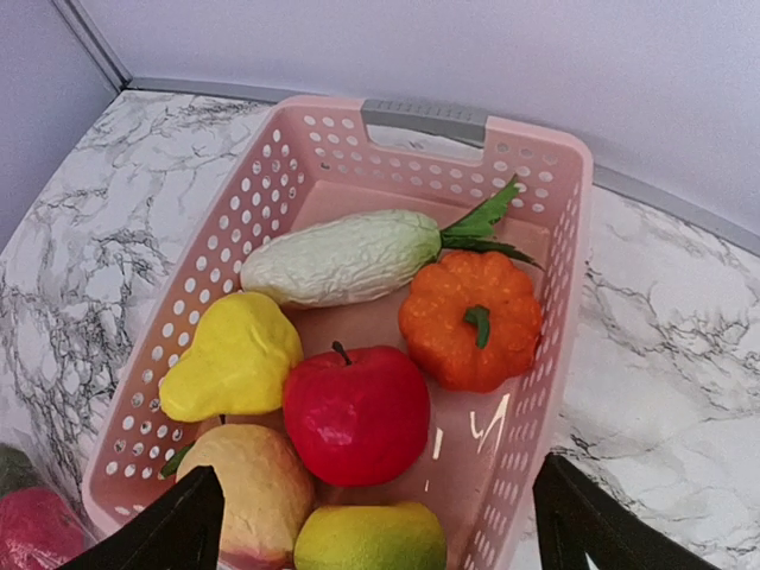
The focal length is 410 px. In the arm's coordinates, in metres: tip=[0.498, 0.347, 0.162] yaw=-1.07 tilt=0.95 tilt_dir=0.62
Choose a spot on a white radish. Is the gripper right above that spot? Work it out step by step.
White radish: at (344, 255)
Going straight down, the gripper lands at: (416, 480)
Offset right in the picture ≈ -0.033 m
Offset up in the picture ≈ 0.125 m
Picture right, in the arm's axes = (cos(yaw), sin(yaw)) = (cos(-1.07), sin(-1.07)) = (0.480, -0.877)
Picture up, in the arm's axes = (-sin(yaw), cos(yaw)) = (0.877, 0.480)
Move = offset right * picture right + offset up * picture up = -0.033 * (0.480, -0.877) + 0.125 * (0.877, 0.480) = (0.094, 0.089) m
New position = tip + move = (0.498, 0.347) + (0.094, 0.089) = (0.592, 0.436) m
Distance to move = sqrt(0.094^2 + 0.089^2) = 0.129 m
Lined up (within 0.02 m)? 0.129 >= 0.02, so no
